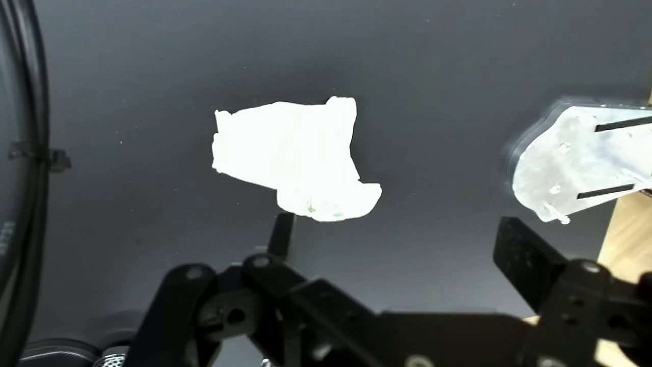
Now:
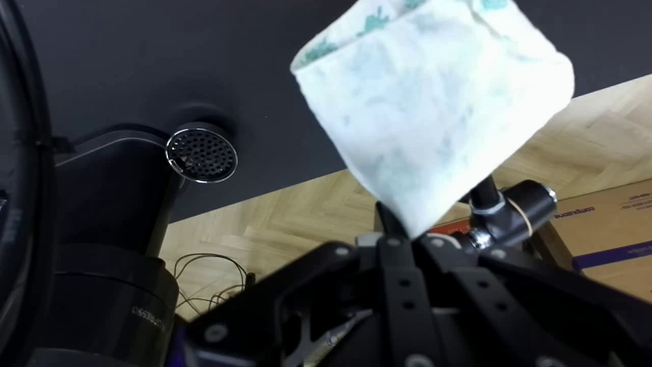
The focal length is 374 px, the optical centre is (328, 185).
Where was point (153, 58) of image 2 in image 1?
[105, 300]
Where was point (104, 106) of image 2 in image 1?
[49, 327]
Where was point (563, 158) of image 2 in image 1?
hidden
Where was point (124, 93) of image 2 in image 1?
[70, 320]
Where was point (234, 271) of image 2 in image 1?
out of view
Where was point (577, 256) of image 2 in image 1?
out of view
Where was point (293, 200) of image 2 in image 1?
hidden
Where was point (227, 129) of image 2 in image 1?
hidden
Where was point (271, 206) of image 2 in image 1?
hidden
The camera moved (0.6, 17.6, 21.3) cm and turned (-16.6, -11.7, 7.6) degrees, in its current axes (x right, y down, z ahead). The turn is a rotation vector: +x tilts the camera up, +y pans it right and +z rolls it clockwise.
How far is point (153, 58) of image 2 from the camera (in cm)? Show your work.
In image 1: (105, 300)
Lens distortion: small
Corrected for the turn = (105, 300) rotated by (16.6, 11.7, -7.6) degrees = (214, 203)
Disparity in y = 203 - 58 = 145 px
Pixels from centre = 203 - 185 = 18 px
Depth = (focal length * move down - pixels from centre * move ahead) / disparity = (374 * 17.6 - 18 * 21.3) / 145 = (6582.4 - 383.4) / 145 = 6199 / 145 = 42.8 cm
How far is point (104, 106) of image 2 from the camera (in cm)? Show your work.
In image 1: (49, 327)
Lens distortion: small
Corrected for the turn = (49, 327) rotated by (16.6, 11.7, -7.6) degrees = (178, 228)
Disparity in y = 228 - 106 = 122 px
Pixels from centre = 228 - 185 = 43 px
Depth = (focal length * move down - pixels from centre * move ahead) / disparity = (374 * 17.6 - 43 * 21.3) / 122 = (6582.4 - 915.9) / 122 = 5666.5 / 122 = 46.4 cm
